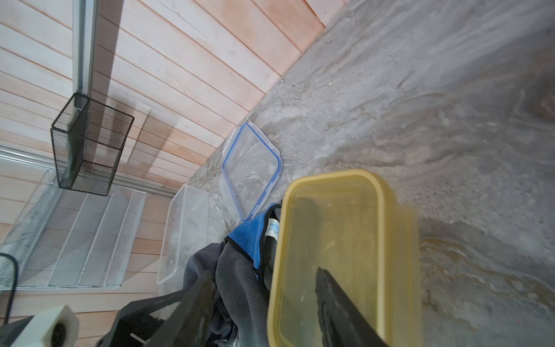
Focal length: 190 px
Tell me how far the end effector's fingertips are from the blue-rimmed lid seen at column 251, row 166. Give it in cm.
38.5 cm.

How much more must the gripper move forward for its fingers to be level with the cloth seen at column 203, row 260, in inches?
8.3 in.

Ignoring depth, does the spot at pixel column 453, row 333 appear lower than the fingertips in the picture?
Yes.

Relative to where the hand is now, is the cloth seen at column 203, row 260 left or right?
Left.

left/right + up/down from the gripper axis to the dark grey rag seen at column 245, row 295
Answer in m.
Left 0.035 m; down 0.219 m.

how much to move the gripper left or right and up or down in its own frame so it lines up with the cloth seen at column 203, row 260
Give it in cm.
Left 12.9 cm; down 23.6 cm.

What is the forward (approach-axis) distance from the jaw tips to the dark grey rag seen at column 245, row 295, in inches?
5.2 in.

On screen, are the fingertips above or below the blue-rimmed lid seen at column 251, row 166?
Below.

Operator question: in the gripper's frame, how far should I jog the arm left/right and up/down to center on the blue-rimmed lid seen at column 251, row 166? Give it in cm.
Left 4.0 cm; down 11.5 cm.

